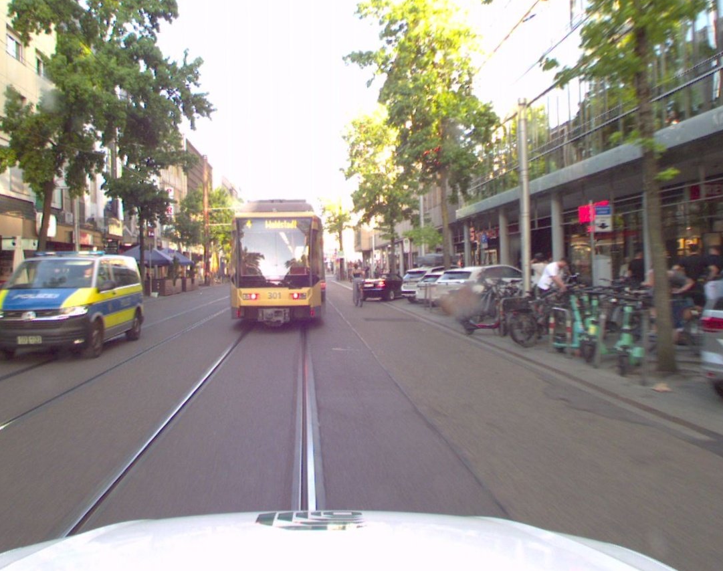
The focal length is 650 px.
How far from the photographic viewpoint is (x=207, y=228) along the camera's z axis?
61627 mm

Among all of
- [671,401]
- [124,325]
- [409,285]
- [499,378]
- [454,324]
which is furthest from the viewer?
[409,285]

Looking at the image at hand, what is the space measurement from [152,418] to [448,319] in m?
14.1

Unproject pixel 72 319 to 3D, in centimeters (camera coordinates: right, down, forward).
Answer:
(-519, 60, 1109)

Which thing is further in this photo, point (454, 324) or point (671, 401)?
point (454, 324)

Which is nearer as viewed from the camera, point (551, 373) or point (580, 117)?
point (551, 373)

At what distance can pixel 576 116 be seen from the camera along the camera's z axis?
2487 cm

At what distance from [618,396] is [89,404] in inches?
256

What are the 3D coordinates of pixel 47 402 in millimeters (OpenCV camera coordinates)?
(-3893, 1421, 7685)

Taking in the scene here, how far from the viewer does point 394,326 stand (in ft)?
57.8

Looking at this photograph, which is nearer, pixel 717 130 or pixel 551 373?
pixel 551 373

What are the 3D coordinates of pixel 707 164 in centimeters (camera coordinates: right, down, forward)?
(899, -319, 1803)

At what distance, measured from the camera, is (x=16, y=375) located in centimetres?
965

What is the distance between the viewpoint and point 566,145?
22.4 meters

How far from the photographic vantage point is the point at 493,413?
23.4 feet

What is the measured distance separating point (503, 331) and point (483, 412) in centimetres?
857

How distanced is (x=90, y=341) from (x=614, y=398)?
27.8 feet

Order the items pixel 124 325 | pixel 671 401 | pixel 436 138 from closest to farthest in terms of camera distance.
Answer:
1. pixel 671 401
2. pixel 124 325
3. pixel 436 138

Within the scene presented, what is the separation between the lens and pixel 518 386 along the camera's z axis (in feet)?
29.2

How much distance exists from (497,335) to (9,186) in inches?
981

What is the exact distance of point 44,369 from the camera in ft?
34.3

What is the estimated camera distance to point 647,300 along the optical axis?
11051mm

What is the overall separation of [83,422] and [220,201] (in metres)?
65.3
